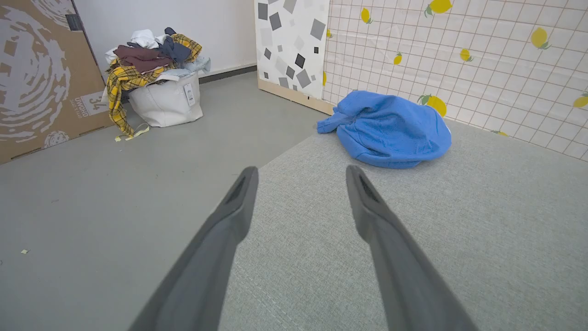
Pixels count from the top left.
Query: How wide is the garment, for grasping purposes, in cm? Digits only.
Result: 10.4
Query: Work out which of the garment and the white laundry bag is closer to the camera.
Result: garment
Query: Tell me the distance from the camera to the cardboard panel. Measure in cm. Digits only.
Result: 91.3
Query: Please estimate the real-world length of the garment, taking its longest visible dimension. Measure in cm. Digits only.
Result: 18.0
